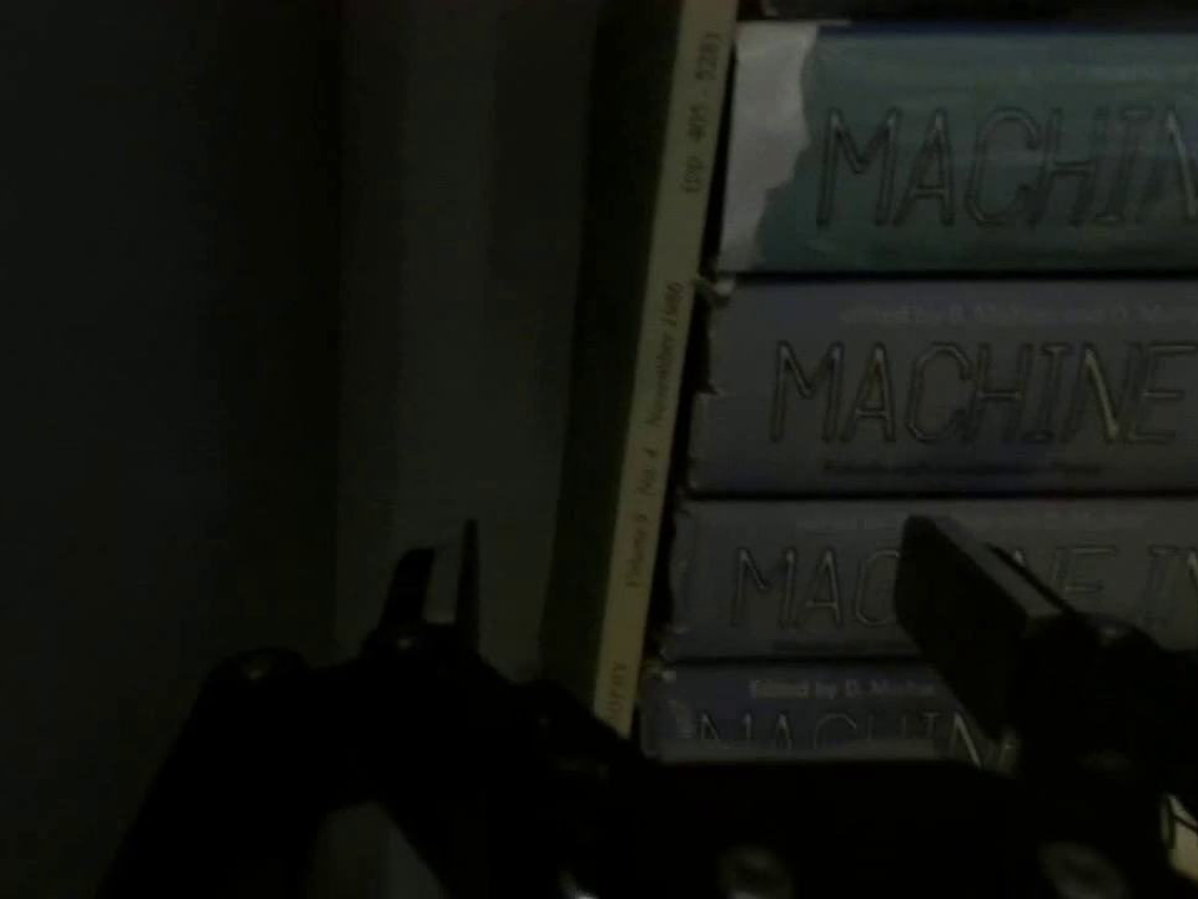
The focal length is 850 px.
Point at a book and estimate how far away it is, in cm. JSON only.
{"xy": [1088, 385], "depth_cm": 15.9}
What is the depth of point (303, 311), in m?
0.268
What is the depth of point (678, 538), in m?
0.175
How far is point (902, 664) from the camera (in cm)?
18.6
